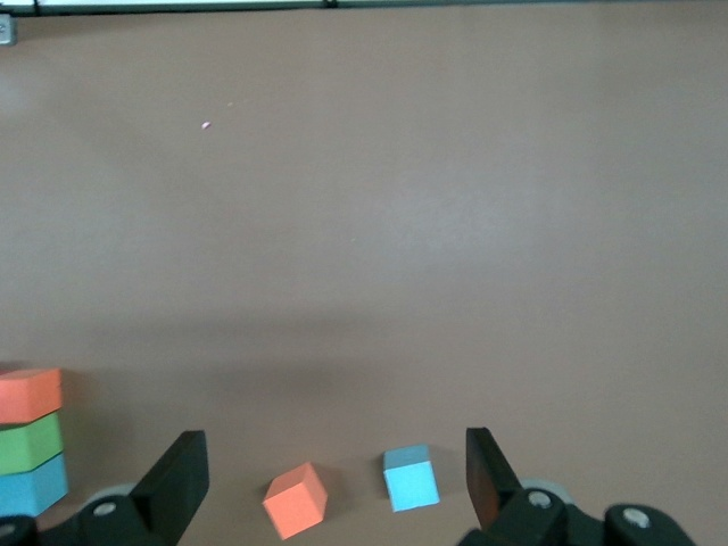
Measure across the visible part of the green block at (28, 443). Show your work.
Physical size ≈ 6.1 cm
Edges: (25, 425), (33, 468)
Apparent size = √((33 - 25)² + (468 - 425)²) = 44 px
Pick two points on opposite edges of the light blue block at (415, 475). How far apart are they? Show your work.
Physical size ≈ 6.2 cm
Edges: (387, 482), (432, 472)
Apparent size = √((432 - 387)² + (482 - 472)²) = 46 px
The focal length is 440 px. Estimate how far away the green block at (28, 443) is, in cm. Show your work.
Depth = focal length × physical size / apparent size = 440 × 6.1 / 44 = 61.0 cm
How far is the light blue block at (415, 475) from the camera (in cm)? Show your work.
Depth = focal length × physical size / apparent size = 440 × 6.2 / 46 = 59.3 cm
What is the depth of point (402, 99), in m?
0.617
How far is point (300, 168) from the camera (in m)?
0.625
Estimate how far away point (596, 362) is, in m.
0.622
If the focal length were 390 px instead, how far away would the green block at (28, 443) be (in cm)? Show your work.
Depth = focal length × physical size / apparent size = 390 × 6.1 / 44 = 54.1 cm
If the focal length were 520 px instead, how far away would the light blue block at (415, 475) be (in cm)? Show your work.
Depth = focal length × physical size / apparent size = 520 × 6.2 / 46 = 70.1 cm
